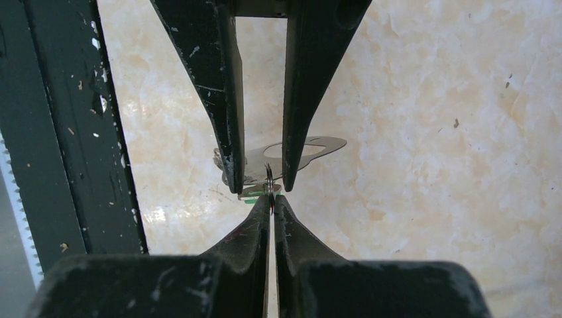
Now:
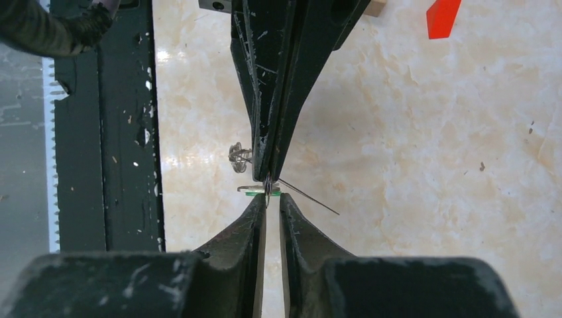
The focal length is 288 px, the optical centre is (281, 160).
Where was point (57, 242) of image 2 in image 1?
[24, 219]
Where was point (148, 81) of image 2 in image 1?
[94, 39]
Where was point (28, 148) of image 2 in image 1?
out of view
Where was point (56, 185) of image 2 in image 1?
[9, 162]
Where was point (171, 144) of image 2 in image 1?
[133, 112]
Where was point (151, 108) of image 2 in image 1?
[103, 71]
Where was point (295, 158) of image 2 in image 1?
[268, 121]
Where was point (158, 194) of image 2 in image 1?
[126, 165]
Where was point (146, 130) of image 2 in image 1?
[101, 96]
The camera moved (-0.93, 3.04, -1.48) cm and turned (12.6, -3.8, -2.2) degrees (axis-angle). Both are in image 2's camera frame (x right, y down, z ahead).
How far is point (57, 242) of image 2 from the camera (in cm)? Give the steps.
Match in image 1: (24, 219)
Lens distortion: small
With the camera's turn undone = (24, 219) rotated by (-12.6, 3.8, 2.2) degrees = (38, 274)
Shift in y = 274 - 242 = 32 px
Pixels from centre = 274 - 160 = 114 px
Depth = (focal length * move down - pixels from centre * move ahead) / shift = (288 * 3.04 - 114 * (-1.48)) / 32 = (875.52 - (-168.72)) / 32 = 1044.24 / 32 = 32.6 cm
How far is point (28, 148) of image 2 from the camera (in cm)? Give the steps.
Match in image 1: out of view, so can't triangulate
Depth ~ 33.4 cm
